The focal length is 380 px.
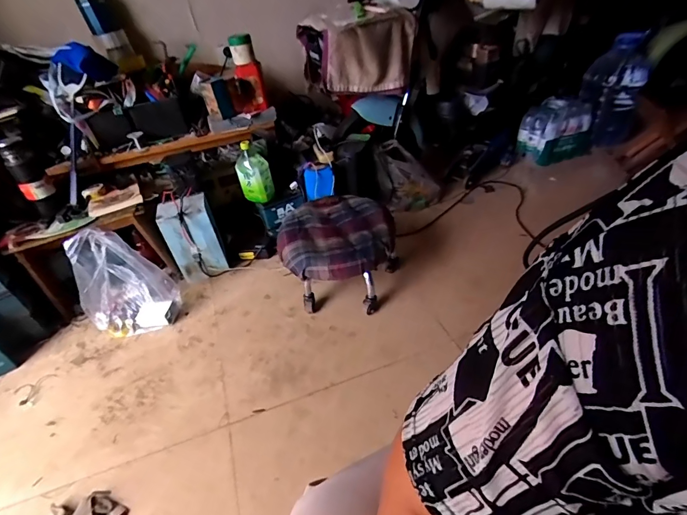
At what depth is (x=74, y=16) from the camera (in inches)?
54.83

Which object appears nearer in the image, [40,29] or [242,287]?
[242,287]

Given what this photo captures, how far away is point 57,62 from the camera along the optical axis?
47.20 inches

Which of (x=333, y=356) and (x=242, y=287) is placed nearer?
(x=333, y=356)

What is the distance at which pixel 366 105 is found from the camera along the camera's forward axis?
144.4cm

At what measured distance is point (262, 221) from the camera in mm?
1382

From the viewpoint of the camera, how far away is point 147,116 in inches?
51.13

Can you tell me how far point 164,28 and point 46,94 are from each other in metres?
0.535

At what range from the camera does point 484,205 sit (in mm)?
1580

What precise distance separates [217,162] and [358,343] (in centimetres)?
87.2

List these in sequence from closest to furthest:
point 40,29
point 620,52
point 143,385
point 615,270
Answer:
1. point 615,270
2. point 143,385
3. point 40,29
4. point 620,52

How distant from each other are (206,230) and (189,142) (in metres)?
0.340

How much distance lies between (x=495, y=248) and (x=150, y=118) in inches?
50.51

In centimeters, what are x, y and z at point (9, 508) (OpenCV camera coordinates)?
(-71.1, 53.5, 81.1)

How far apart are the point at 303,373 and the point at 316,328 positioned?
0.144 metres

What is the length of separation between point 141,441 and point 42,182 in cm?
82.4

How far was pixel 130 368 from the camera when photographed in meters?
1.063

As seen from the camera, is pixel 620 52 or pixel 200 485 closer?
pixel 200 485

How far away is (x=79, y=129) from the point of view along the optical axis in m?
1.238

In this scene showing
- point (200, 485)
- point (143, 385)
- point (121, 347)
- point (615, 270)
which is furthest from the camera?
point (121, 347)

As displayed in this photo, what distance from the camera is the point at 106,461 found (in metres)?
0.867

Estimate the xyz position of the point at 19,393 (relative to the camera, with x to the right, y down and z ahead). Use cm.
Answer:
(-87.5, 36.9, 103.1)

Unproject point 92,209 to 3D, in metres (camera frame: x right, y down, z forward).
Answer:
(-0.776, -0.149, 1.177)
